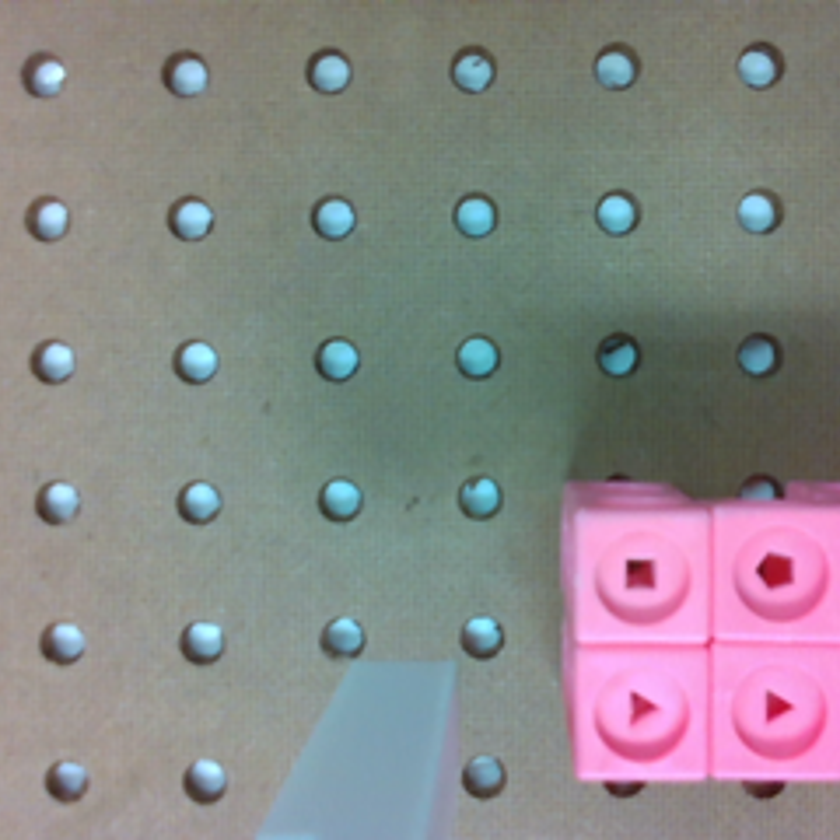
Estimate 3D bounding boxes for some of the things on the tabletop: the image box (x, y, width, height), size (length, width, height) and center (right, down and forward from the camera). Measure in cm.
- pink plastic cube block: [564, 483, 146, 161]; [2.0, 2.0, 4.1]; [3.3, 2.1, 17.1] cm

